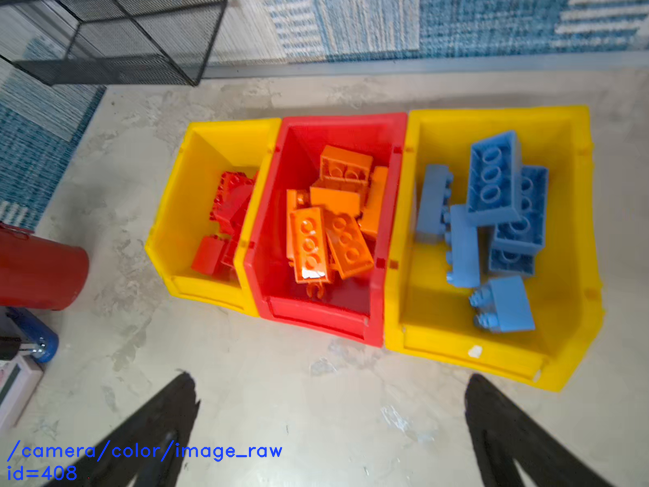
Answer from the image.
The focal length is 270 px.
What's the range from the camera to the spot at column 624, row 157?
9.3 inches

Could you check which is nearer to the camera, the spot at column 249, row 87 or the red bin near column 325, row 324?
the red bin near column 325, row 324

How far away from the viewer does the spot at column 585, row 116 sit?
7.2 inches

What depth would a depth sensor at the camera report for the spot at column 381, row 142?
10.1 inches

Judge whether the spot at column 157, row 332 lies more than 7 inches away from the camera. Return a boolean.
true

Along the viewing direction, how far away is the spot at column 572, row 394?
8.2 inches

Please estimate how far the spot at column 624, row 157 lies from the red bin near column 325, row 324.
11.8 inches

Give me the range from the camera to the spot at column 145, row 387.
13.1 inches

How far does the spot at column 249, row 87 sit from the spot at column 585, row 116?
15.9 inches

